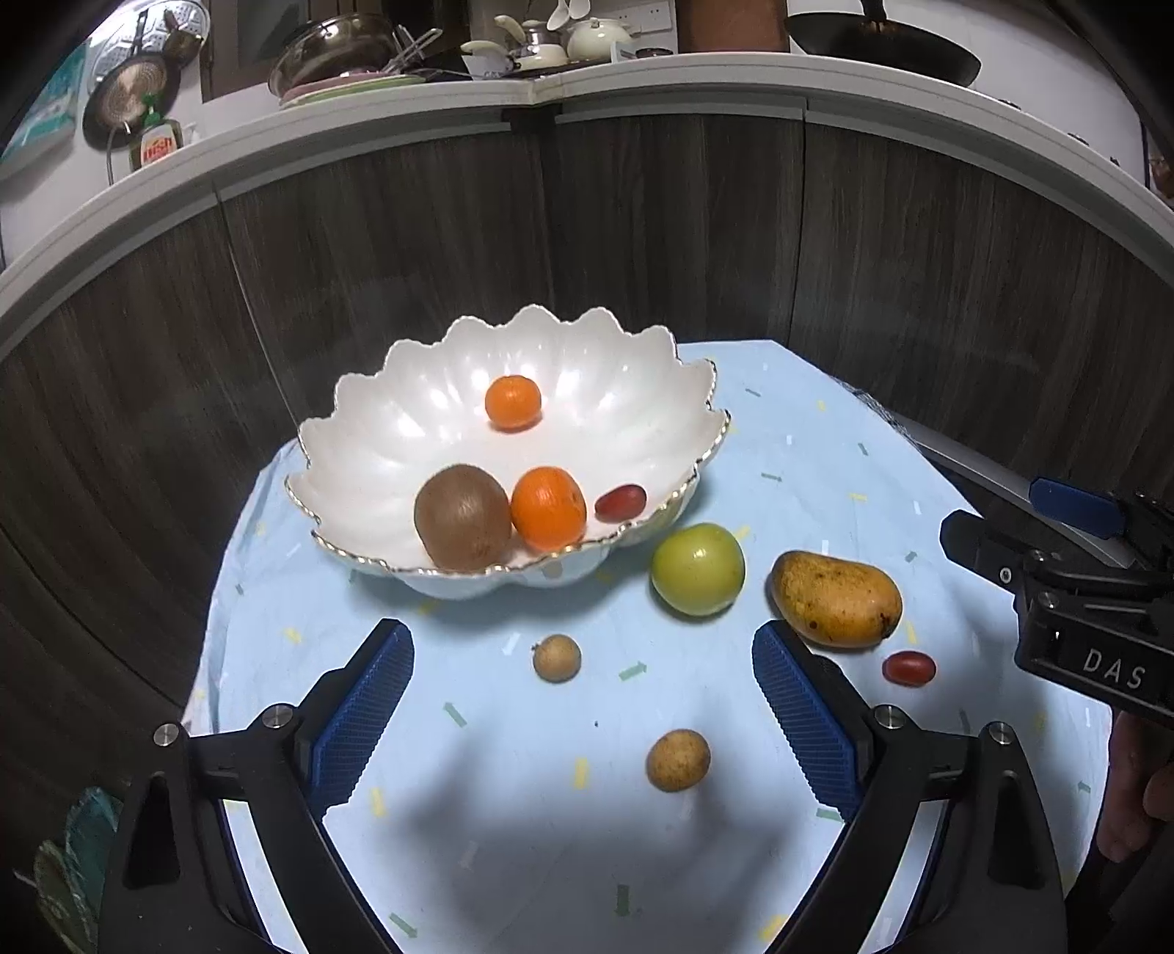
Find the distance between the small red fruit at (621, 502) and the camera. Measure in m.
Depth: 0.258 m.

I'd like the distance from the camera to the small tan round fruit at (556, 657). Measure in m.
Estimated at 0.199 m.

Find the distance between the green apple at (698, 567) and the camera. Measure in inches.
About 8.1 in.

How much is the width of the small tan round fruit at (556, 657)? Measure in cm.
About 2.3 cm.

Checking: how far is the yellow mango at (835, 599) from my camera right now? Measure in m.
Roughly 0.189 m.

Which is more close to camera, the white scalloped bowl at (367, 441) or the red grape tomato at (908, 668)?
Should be the red grape tomato.

